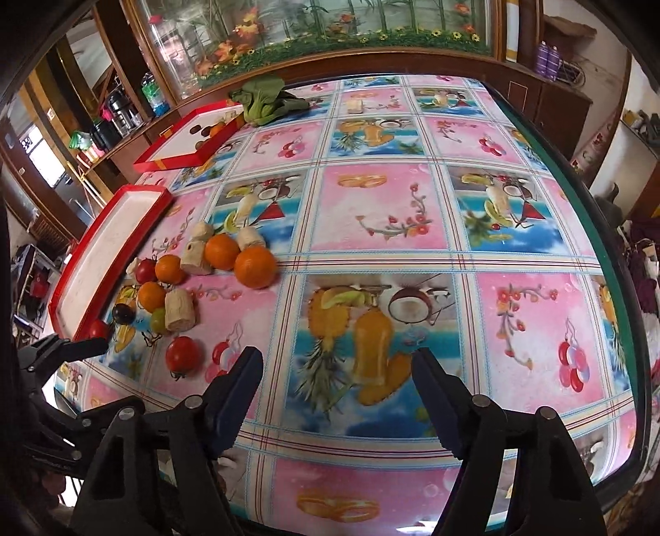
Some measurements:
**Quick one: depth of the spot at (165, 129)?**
It's roughly 1.050 m from the lens.

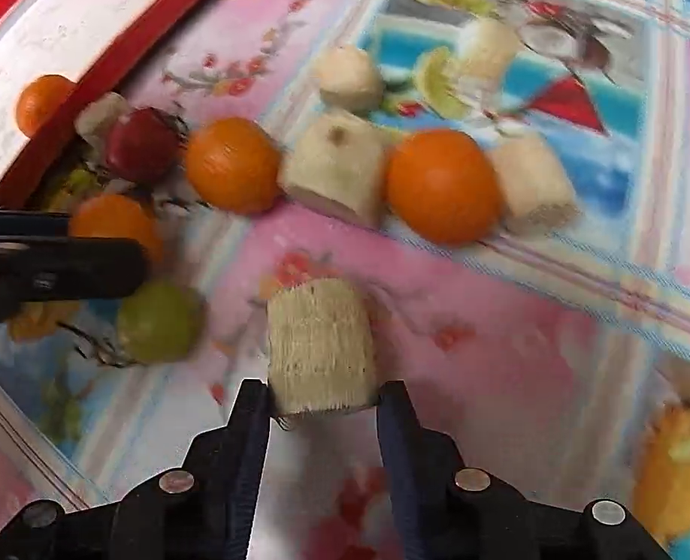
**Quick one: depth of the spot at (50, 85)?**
It's roughly 0.178 m from the lens.

